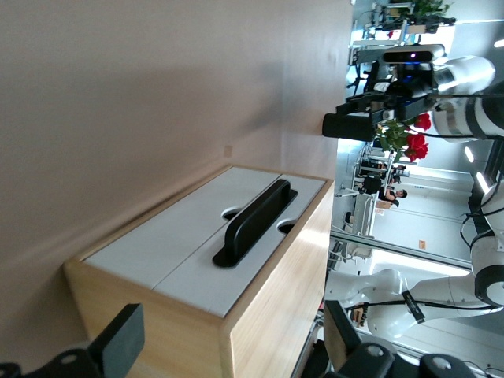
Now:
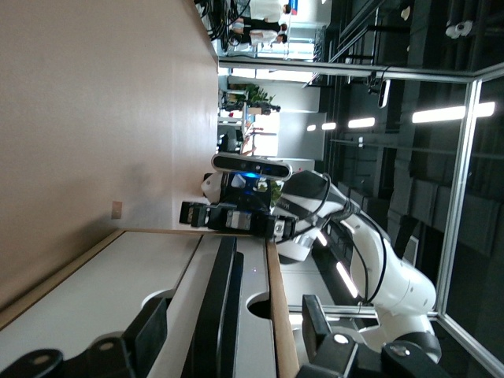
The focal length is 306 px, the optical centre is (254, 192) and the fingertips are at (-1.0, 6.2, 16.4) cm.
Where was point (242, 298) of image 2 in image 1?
[277, 220]
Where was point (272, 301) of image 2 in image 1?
[295, 224]
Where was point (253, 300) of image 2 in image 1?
[285, 223]
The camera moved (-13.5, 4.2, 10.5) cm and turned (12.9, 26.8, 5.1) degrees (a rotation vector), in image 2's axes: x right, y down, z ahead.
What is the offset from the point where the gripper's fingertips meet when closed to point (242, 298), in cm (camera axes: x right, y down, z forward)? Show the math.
In image 1: (277, 220)
Lens distortion: small
With the camera's turn undone = (277, 220) rotated by (-12.9, -26.8, -5.1) degrees = (130, 303)
Parallax in x = 130 - 242 = -112 px
Pixels from centre = 130 - 254 = -124 px
Depth = (focal length * move right - pixels from centre * move ahead) / parallax = (306 * (-13.5) - (-124) * 10.5) / (-112) = (-4131 - (-1302)) / (-112) = -2829 / (-112) = 25.3 cm
Right of the camera = (x - centre x) * depth / focal length = (242 - 254) * 25.3 / 306 = -1.0 cm
Down from the camera = (y - centre y) * depth / focal length = (298 - 192) * 25.3 / 306 = 8.8 cm
Offset = (right, down, depth) - fingertips = (-1.0, 8.8, 25.3) - (-1.0, 6.2, 16.4) = (0.0, 2.6, 8.9) cm
Would closing now pinch that exact spot? no
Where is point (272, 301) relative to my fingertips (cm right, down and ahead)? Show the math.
In image 1: (295, 224)
Lens distortion: small
With the camera's turn undone = (295, 224) rotated by (-12.9, -26.8, -5.1) degrees = (152, 304)
Parallax in x = 152 - 272 = -120 px
Pixels from centre = 152 - 254 = -102 px
Depth = (focal length * move right - pixels from centre * move ahead) / parallax = (306 * (-13.5) - (-102) * 10.5) / (-120) = (-4131 - (-1071)) / (-120) = -3060 / (-120) = 25.5 cm
Right of the camera = (x - centre x) * depth / focal length = (272 - 254) * 25.5 / 306 = 1.5 cm
Down from the camera = (y - centre y) * depth / focal length = (301 - 192) * 25.5 / 306 = 9.1 cm
Offset = (right, down, depth) - fingertips = (1.5, 9.1, 25.5) - (-1.0, 6.2, 16.4) = (2.5, 2.9, 9.1) cm
Would closing now pinch that exact spot? no
